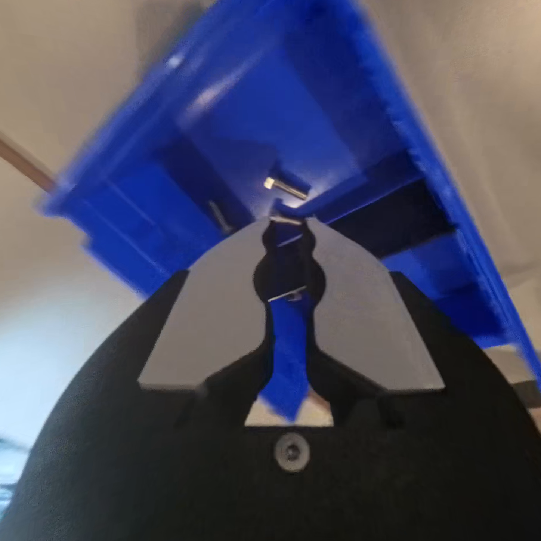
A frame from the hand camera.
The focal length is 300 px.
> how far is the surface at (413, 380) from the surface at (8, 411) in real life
113.8 centimeters.
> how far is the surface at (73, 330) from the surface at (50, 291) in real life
8.6 centimeters.
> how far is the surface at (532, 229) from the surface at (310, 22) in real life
22.3 centimeters.
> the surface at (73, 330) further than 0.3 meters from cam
Yep.
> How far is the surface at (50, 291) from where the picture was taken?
44.1 centimeters.
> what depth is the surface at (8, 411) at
88.3 centimeters.
